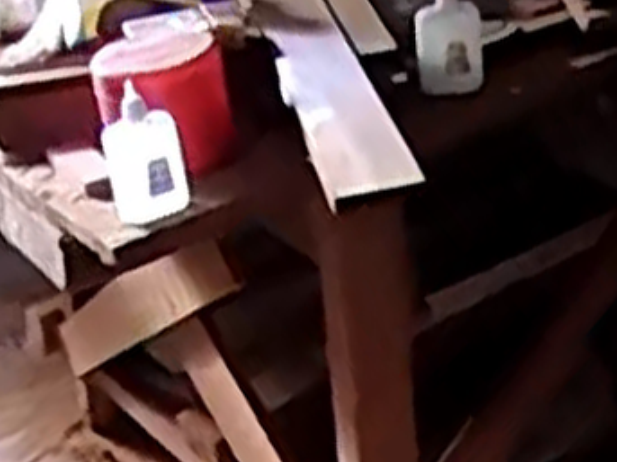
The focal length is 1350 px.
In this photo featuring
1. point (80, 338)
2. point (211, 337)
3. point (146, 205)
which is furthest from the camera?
point (80, 338)

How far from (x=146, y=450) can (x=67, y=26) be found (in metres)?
0.767

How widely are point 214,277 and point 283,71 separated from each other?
0.297 metres

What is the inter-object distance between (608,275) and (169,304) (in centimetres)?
47.5

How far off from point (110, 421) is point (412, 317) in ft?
2.335

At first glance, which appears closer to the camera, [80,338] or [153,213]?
[153,213]

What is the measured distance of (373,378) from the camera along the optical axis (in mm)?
1245

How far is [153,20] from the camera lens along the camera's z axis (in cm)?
110.4

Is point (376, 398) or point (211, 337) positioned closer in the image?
point (376, 398)

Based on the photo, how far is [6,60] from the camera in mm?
1109

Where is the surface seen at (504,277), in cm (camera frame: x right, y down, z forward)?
(25.4, 6.1, 174.5)

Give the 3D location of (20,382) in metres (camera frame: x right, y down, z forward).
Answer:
(-0.423, 0.223, 2.019)

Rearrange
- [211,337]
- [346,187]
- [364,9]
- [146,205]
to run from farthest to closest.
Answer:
[211,337], [364,9], [146,205], [346,187]

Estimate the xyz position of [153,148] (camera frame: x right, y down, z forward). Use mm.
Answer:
(-107, -57, 945)

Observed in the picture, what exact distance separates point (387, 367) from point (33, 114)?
404 mm

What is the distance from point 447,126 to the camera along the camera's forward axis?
1.090 meters

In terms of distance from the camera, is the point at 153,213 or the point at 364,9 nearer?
the point at 153,213

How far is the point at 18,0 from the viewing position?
1170mm

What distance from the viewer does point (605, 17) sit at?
1077 mm

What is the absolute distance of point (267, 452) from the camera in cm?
141.2

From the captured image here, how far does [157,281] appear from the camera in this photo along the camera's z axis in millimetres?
1442

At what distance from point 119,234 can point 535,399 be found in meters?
0.573

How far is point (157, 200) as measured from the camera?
96.3 cm
